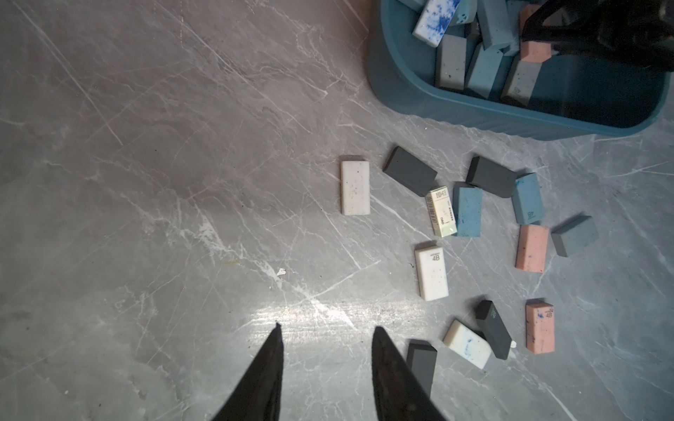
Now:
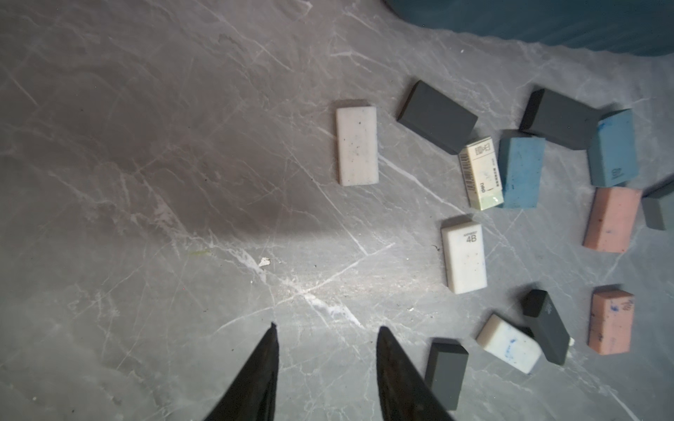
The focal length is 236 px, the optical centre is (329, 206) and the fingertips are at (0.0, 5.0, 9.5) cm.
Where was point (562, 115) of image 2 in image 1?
[492, 174]
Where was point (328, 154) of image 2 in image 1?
[334, 192]
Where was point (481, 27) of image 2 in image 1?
[438, 116]
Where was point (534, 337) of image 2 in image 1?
[485, 338]
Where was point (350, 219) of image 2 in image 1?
[348, 241]
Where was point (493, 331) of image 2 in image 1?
[455, 333]
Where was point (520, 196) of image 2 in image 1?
[468, 228]
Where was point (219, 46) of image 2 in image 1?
[262, 113]
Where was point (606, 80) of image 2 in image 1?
[519, 153]
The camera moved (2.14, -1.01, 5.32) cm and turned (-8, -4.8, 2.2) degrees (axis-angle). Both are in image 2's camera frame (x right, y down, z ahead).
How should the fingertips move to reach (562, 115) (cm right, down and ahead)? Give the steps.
Match in image 1: (492, 174)
Lens distortion: small
With the camera's turn undone = (492, 174) rotated by (8, 4.8, -2.2) degrees = (527, 129)
Disparity in x = 527 - 562 = -35 px
Pixels from centre = 527 - 329 = 198 px
Depth = (focal length * move right - pixels from centre * move ahead) / disparity = (236 * 2.14 - 198 * 5.32) / (-35) = (505.04 - 1053.36) / (-35) = -548.32 / (-35) = 15.7 cm
Right of the camera ≈ 15.5 cm
Down from the camera ≈ -5.7 cm
From the fingertips = (right, down, depth) - fingertips = (15.5, -5.7, 15.7) - (0.0, 5.0, 9.5) = (15.5, -10.7, 6.2) cm
Between the fingers? no
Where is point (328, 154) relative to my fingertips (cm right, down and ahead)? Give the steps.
Match in image 1: (334, 192)
Lens distortion: small
With the camera's turn undone = (334, 192) rotated by (8, 4.8, -2.2) degrees = (353, 158)
Disparity in x = 353 - 328 = 25 px
Pixels from centre = 353 - 329 = 24 px
Depth = (focal length * move right - pixels from centre * move ahead) / disparity = (236 * 2.14 - 24 * 5.32) / 25 = (505.04 - 127.68) / 25 = 377.36 / 25 = 15.1 cm
Right of the camera ≈ -0.1 cm
Down from the camera ≈ -3.1 cm
From the fingertips = (right, down, depth) - fingertips = (-0.1, -3.1, 15.1) - (0.0, 5.0, 9.5) = (-0.1, -8.1, 5.6) cm
Between the fingers? no
